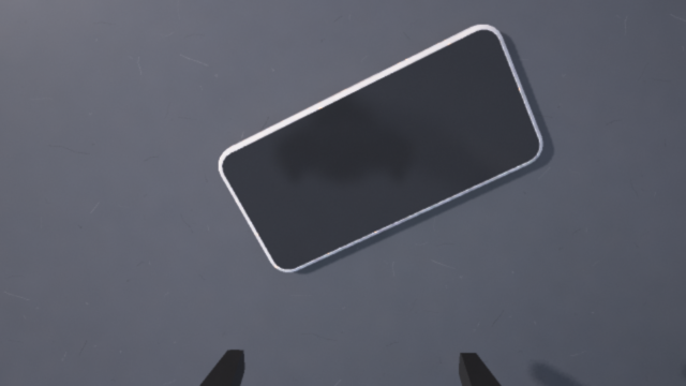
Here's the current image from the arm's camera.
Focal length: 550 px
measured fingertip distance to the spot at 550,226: 15.2 cm
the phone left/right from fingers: 1.4 cm to the right
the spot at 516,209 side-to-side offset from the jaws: 8.0 cm to the right
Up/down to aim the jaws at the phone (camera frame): up
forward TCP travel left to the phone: 10.7 cm
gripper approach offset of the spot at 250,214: 10.5 cm
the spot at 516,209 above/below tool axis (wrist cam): 0.6 cm up
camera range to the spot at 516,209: 27.0 cm
